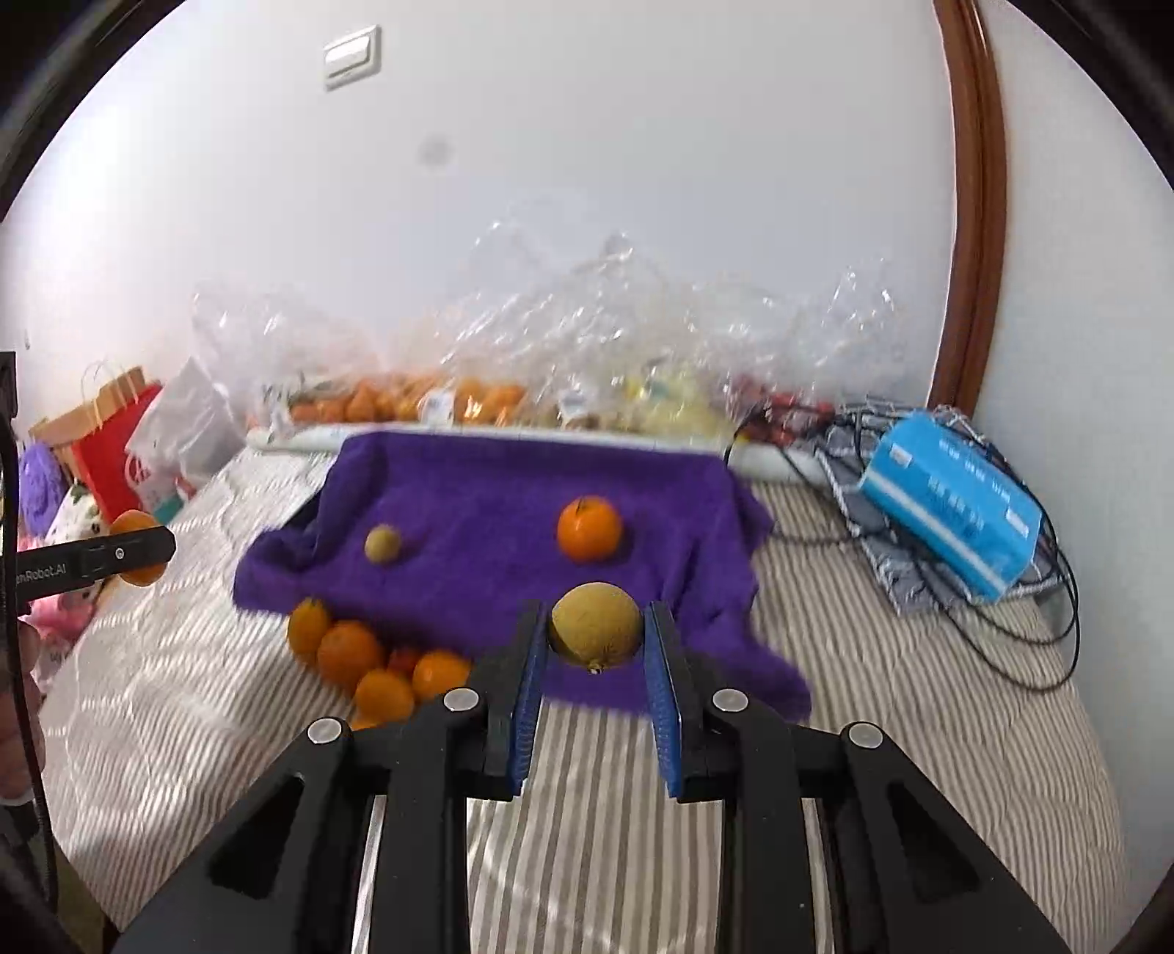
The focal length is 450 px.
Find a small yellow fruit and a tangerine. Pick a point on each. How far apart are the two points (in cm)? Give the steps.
Small yellow fruit: pixel (595, 624), depth ≈ 11.0 cm
Tangerine: pixel (589, 529), depth ≈ 29.2 cm
Gap across the image ≈ 1.3 cm
Depth gap = 29.2 − 11.0 = 18.2 cm
Straight-line distance = √(gap across the image² + depth gap²) = √(1.3² + 18.2²) = 18.2 cm
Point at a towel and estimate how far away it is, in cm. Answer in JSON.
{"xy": [514, 478], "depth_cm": 38.9}
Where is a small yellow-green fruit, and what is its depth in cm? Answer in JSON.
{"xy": [382, 544], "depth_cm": 29.7}
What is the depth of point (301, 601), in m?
0.249
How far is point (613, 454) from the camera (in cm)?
37.5
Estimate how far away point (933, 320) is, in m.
0.441
